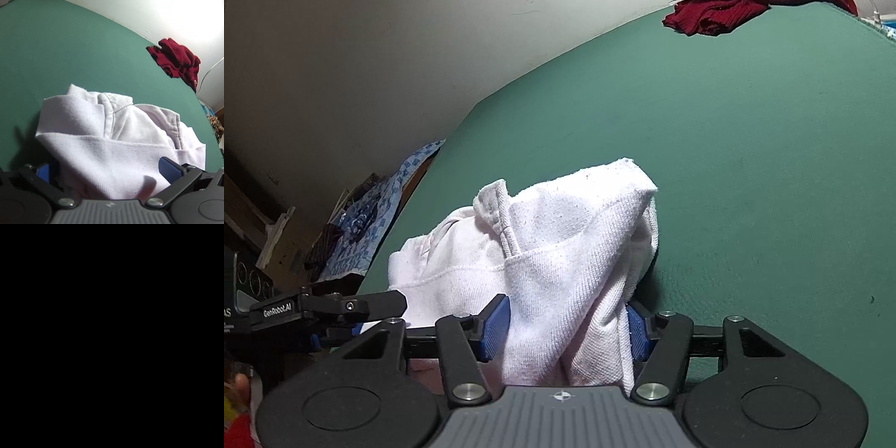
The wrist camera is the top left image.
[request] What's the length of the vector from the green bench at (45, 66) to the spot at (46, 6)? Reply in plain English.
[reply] As the crow flies, the green bench at (45, 66) to the spot at (46, 6) is 12.4 inches.
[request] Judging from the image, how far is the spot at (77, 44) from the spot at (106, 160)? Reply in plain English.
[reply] A straight line from the spot at (77, 44) to the spot at (106, 160) would be 11.0 inches long.
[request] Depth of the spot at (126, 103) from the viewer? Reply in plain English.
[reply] Looking through the camera, the spot at (126, 103) is about 7.7 inches away.
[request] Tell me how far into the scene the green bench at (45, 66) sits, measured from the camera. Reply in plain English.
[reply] From the lens, the green bench at (45, 66) is about 8.8 inches away.
